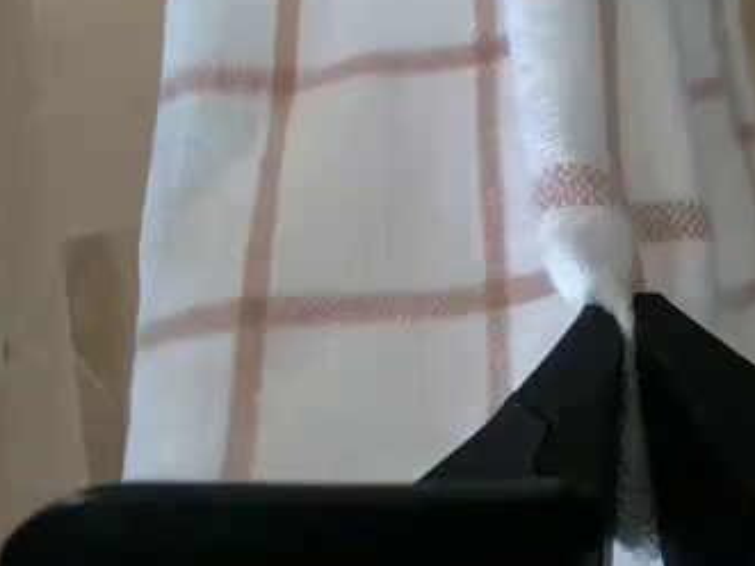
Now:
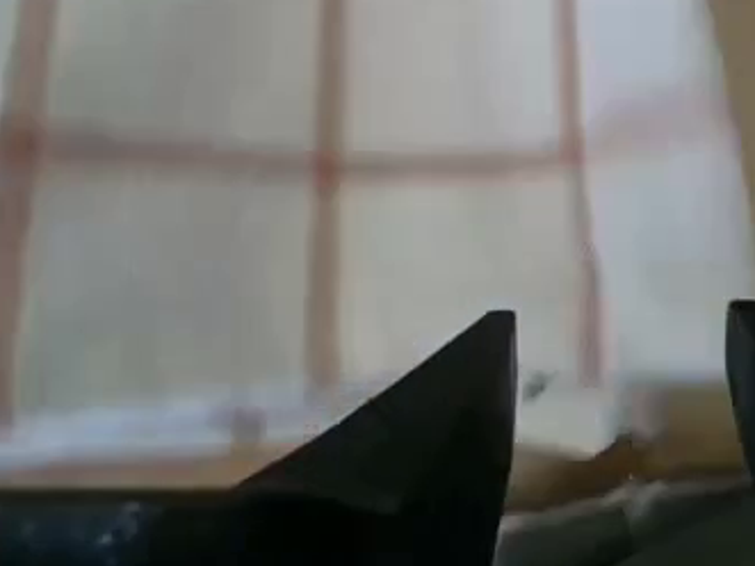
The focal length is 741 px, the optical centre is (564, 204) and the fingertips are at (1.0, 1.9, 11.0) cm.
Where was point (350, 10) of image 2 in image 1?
[504, 154]
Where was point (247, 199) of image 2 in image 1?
[416, 340]
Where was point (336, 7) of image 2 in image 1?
[493, 155]
